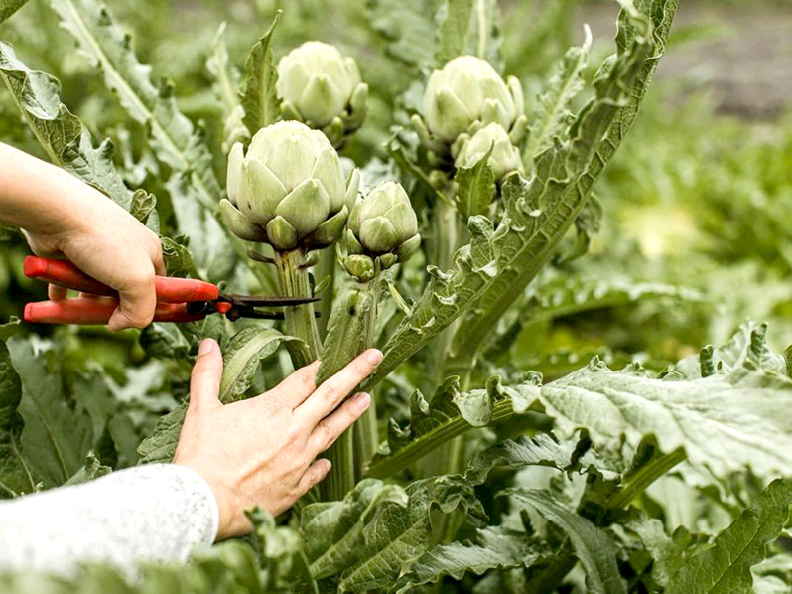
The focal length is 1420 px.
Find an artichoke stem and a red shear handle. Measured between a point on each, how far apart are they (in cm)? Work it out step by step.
Artichoke stem: pixel (367, 424), depth ≈ 114.4 cm
Red shear handle: pixel (95, 287), depth ≈ 99.4 cm
Difference across the image ≈ 21.7 cm
Depth difference = 114.4 − 99.4 = 15.0 cm
Distance = √(difference across the image² + depth difference²) = √(21.7² + 15.0²) = 26.4 cm
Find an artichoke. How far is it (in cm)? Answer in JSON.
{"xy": [288, 189], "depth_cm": 96.9}
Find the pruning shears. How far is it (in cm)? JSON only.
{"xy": [167, 298], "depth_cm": 101.4}
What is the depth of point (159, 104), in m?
1.22
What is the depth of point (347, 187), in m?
1.01
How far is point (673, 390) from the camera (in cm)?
93.6
